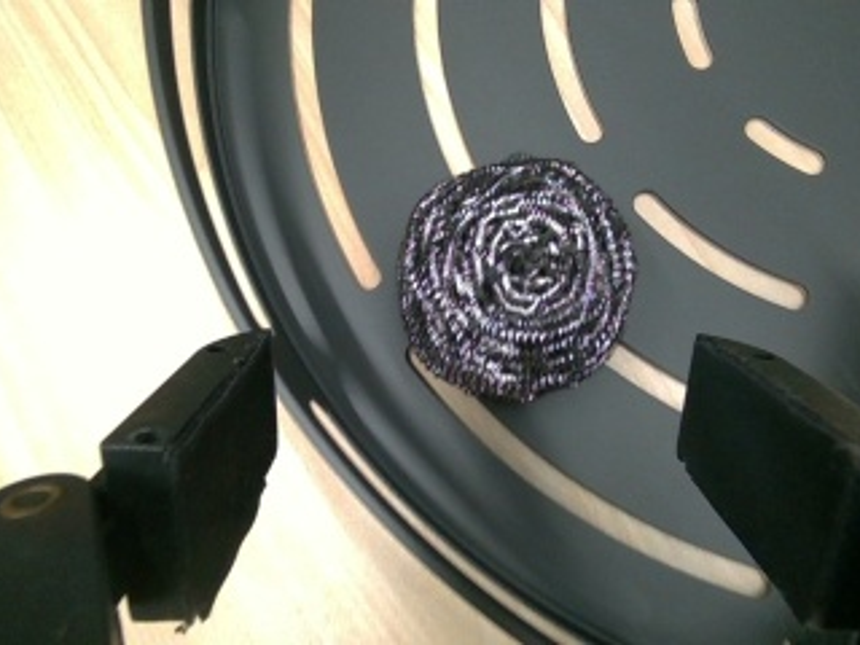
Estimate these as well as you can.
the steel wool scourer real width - 6 cm
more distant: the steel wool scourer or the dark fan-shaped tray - The dark fan-shaped tray
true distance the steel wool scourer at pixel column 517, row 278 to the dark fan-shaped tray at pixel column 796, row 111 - 11 cm
